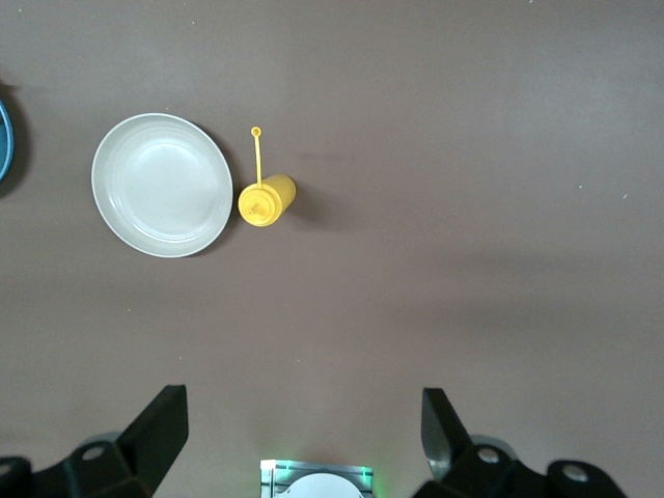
the yellow plastic squeeze bottle at (266, 197) alignment move from the tool axis (cm; use signs: + is right and up): (-5.9, 8.5)
forward reach from the jaw tips to the yellow plastic squeeze bottle at (266, 197) (cm): 27.1
